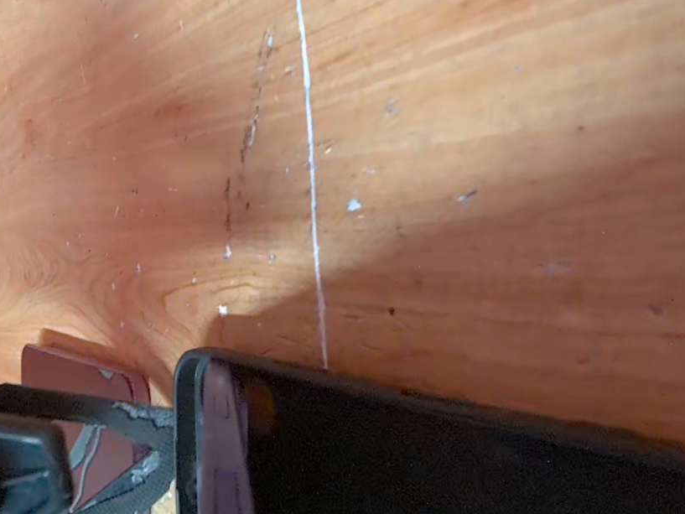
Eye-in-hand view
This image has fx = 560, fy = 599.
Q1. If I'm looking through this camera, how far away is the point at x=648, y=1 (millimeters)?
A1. 103

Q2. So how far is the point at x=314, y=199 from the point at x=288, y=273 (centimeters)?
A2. 2.1

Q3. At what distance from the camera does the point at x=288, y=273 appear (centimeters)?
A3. 16.0

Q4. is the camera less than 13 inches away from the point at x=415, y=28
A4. yep

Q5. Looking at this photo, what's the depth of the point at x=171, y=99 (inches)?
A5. 8.2

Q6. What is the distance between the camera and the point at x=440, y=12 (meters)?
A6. 0.129

